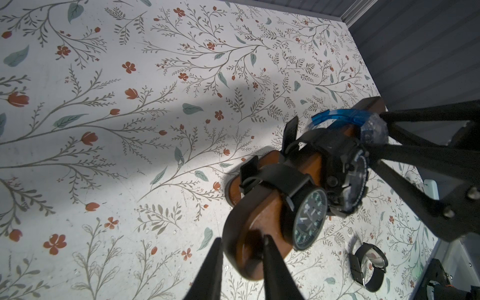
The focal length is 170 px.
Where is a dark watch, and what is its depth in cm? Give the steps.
Position in the image: (369, 250)
Edge pixels: (356, 281), (380, 249)
Size in pixels = sqrt((380 - 356)^2 + (281 - 249)^2) = 40 px
Actual size: about 7.0 cm
Depth = focal length * actual size / size in pixels = 170 * 7.0 / 40 = 29.8 cm
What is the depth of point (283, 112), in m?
0.348
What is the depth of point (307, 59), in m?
0.437
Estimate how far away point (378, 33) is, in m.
0.591
